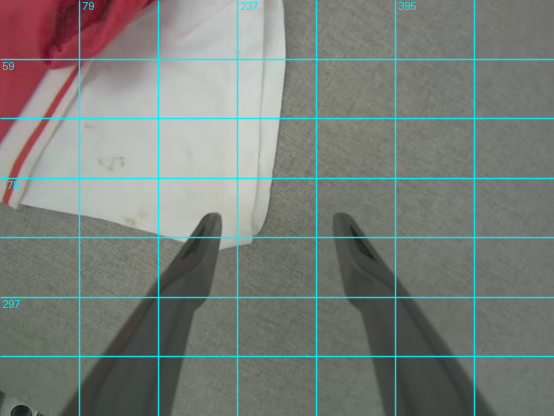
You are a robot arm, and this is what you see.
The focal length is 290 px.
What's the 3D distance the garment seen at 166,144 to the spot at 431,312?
Approximately 17.7 cm

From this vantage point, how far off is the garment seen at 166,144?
Approximately 14.6 cm

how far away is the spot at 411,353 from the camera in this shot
Approximately 6.2 cm

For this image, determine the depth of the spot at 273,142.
Approximately 15.1 cm

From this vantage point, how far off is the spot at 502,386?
Approximately 17.1 cm

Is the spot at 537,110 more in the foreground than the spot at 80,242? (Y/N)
N

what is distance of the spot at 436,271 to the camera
Approximately 16.4 cm

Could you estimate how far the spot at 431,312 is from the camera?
Approximately 16.4 cm

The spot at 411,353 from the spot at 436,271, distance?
Approximately 12.0 cm

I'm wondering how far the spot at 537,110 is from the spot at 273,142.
Approximately 17.0 cm

